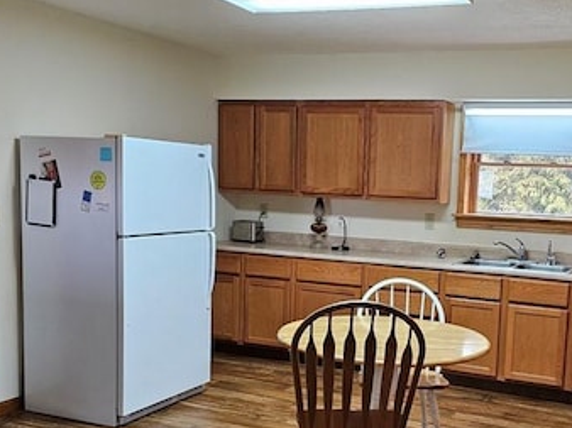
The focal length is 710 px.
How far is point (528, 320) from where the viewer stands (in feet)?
14.1

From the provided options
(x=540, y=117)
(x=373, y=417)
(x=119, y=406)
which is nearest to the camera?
(x=373, y=417)

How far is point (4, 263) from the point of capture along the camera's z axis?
13.6 feet

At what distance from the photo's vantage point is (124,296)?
389 cm

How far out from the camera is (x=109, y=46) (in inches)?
187

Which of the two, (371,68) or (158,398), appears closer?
(158,398)

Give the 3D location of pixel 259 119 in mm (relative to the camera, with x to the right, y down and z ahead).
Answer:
(-188, -725, 5616)

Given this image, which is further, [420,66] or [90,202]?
[420,66]

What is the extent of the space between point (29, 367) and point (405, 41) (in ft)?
10.1

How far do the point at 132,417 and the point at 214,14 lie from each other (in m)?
2.33

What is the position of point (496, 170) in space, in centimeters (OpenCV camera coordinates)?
(153, -32, 503)

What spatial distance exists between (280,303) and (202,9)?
2118 millimetres

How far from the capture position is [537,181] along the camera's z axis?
4.90 meters

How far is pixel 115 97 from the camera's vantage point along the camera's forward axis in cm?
484

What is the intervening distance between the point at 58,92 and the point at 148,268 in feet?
3.95

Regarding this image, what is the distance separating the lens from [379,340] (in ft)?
9.81

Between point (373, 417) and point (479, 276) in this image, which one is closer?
point (373, 417)

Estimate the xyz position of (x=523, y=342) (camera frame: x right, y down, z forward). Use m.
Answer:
(1.51, 0.82, 4.32)

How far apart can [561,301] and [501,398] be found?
2.48 ft

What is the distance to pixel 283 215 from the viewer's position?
5.81 meters

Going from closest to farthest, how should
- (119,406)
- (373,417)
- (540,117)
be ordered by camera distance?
(373,417) < (119,406) < (540,117)

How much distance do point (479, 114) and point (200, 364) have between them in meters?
2.57

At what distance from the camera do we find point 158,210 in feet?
13.4
